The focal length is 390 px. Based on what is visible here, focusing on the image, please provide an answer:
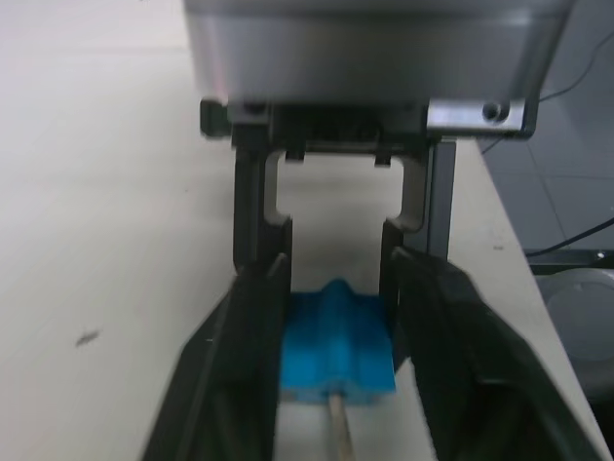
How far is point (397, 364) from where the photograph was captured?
101 mm

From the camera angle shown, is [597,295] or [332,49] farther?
[597,295]

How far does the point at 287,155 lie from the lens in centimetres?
11.3

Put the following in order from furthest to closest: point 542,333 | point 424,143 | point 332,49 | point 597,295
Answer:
point 597,295 → point 542,333 → point 424,143 → point 332,49

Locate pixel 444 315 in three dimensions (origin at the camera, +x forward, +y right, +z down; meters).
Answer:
(0.068, 0.024, 0.015)

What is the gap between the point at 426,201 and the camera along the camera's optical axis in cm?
10.3

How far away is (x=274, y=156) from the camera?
11.4 centimetres

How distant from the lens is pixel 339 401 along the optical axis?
10.7cm

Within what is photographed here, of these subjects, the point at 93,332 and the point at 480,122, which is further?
the point at 93,332

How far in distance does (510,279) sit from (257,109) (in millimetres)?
115

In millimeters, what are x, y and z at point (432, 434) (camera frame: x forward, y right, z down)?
(74, 24, 39)

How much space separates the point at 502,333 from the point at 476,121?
4.9 cm

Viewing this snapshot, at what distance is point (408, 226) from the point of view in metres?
0.106

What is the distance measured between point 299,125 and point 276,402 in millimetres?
65

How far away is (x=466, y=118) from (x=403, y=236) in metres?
0.033

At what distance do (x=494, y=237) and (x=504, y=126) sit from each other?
0.084m

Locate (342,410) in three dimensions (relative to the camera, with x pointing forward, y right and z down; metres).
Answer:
(0.105, 0.010, 0.049)

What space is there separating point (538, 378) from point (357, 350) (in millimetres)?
44

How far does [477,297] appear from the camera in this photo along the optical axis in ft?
0.232

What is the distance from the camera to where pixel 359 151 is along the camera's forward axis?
0.104 meters

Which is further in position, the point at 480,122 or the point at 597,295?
the point at 597,295

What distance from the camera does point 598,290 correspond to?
0.290 meters

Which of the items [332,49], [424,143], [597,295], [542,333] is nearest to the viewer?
[332,49]
